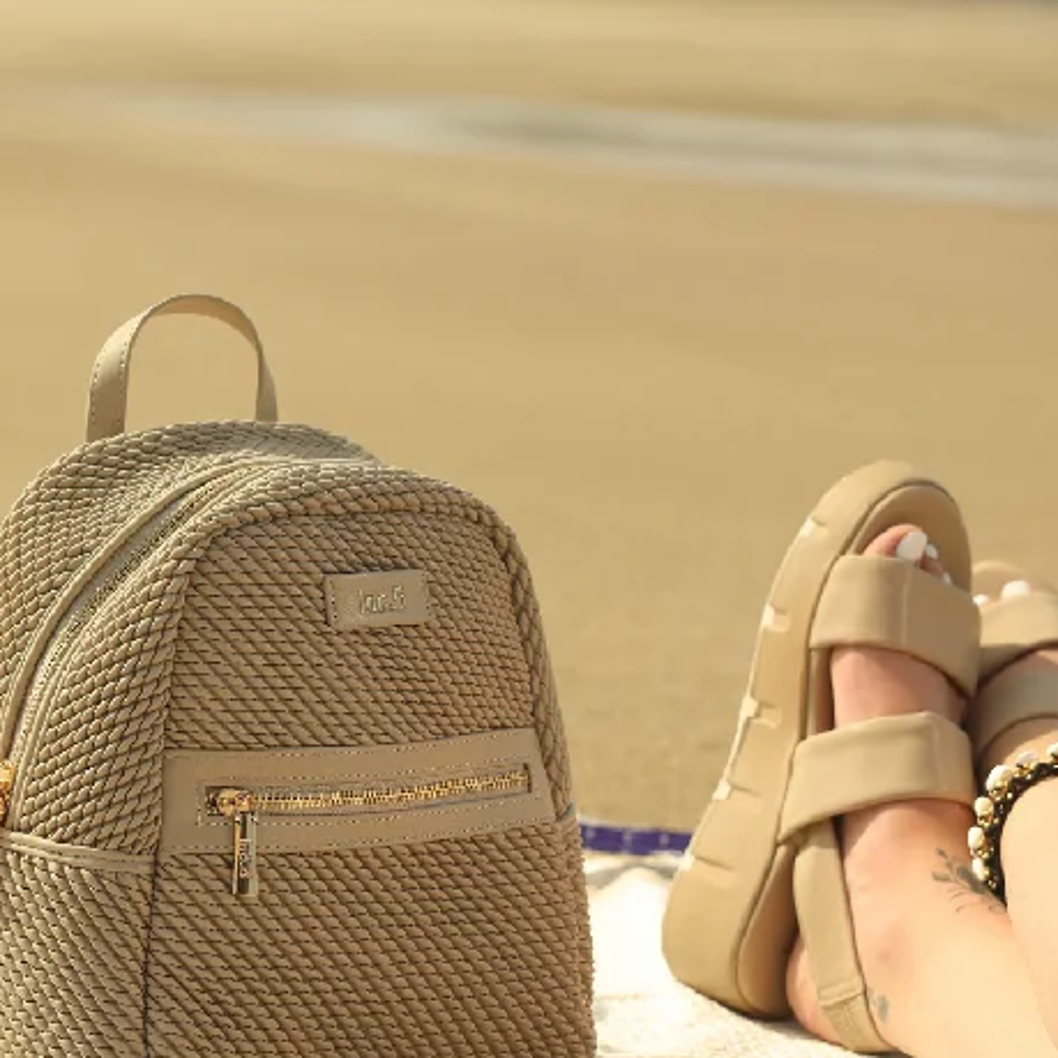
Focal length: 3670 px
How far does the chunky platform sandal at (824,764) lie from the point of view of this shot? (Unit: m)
The camera sees the chunky platform sandal at (824,764) at a depth of 1.594 m.
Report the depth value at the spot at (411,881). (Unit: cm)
The spot at (411,881) is at a depth of 141.5 cm.
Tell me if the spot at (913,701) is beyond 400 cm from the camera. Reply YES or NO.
NO
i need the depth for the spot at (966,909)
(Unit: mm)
Looking through the camera, the spot at (966,909) is about 1518 mm away.
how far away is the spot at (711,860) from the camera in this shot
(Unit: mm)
The spot at (711,860) appears at a camera distance of 1622 mm.
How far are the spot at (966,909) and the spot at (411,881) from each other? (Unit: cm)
The segment joining the spot at (966,909) and the spot at (411,881) has a length of 25.3 cm.
